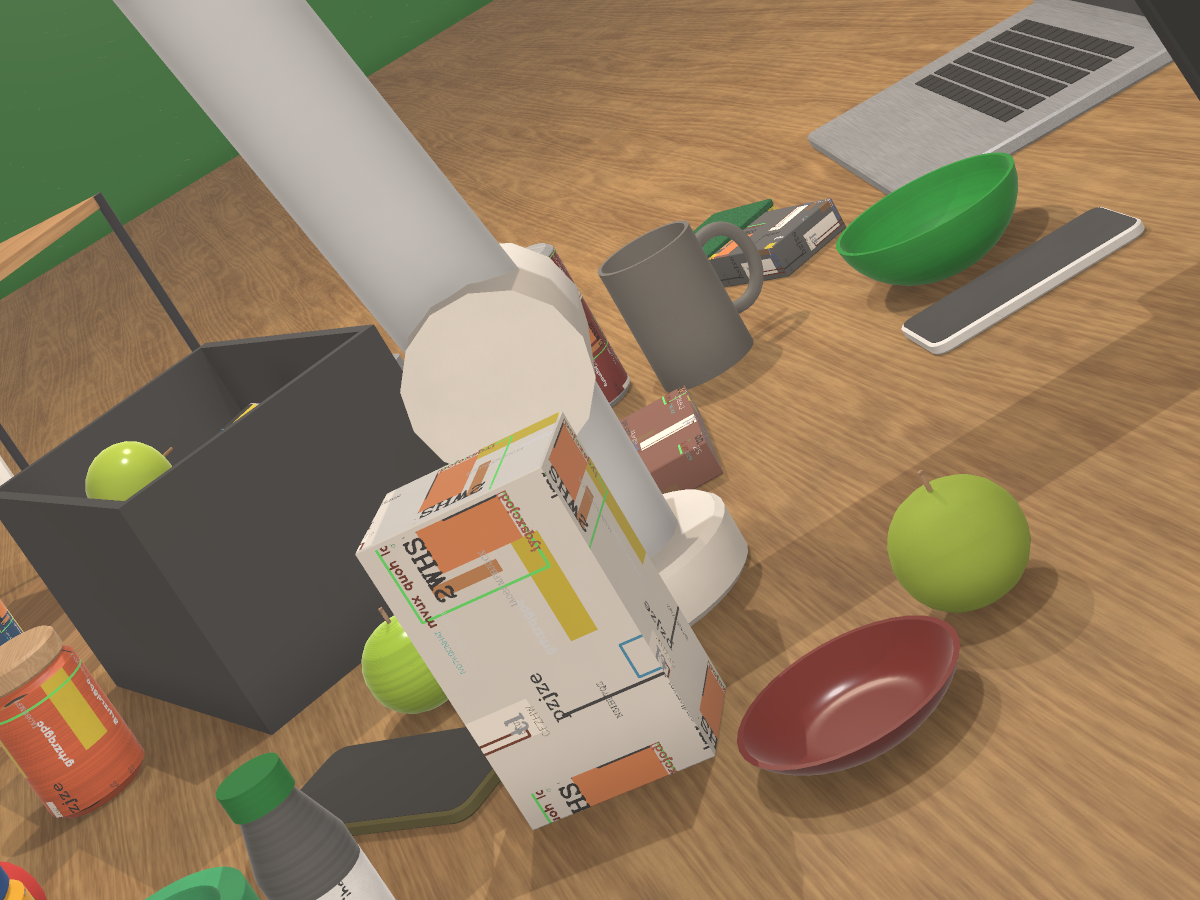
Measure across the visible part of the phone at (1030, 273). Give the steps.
Physical span: about 15.1 cm
Endpoints: (916, 342), (1127, 215)
Span in pixels = sqrt((1127 - 916)^2 + (342 - 215)^2) = 246 px
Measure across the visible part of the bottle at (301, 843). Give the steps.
Physical span: about 4.1 cm
Endpoints: (254, 876), (338, 818)
Span in pixels = sqrt((338 - 254)^2 + (876 - 818)^2) = 102 px
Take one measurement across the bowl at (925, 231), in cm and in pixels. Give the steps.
Physical span: about 11.6 cm
Endpoints: (853, 267), (1017, 186)
Span in pixels = sqrt((1017 - 853)^2 + (267 - 186)^2) = 183 px
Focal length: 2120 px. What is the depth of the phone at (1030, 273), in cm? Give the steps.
Distance from the camera = focal length * physical span / span in pixels = 2120 * 15.1 / 246 = 130.1 cm
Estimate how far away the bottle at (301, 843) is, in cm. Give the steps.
Distance from the camera = focal length * physical span / span in pixels = 2120 * 4.1 / 102 = 85.2 cm
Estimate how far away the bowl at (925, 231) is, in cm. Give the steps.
Distance from the camera = focal length * physical span / span in pixels = 2120 * 11.6 / 183 = 134.4 cm
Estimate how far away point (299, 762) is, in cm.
123.2
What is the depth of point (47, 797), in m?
1.339
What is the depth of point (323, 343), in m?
1.389
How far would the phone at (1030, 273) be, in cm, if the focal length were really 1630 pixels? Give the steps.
Distance from the camera = focal length * physical span / span in pixels = 1630 * 15.1 / 246 = 100.1 cm
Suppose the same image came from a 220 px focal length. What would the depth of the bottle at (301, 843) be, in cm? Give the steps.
Distance from the camera = focal length * physical span / span in pixels = 220 * 4.1 / 102 = 8.8 cm
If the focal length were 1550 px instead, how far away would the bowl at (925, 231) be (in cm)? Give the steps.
Distance from the camera = focal length * physical span / span in pixels = 1550 * 11.6 / 183 = 98.3 cm
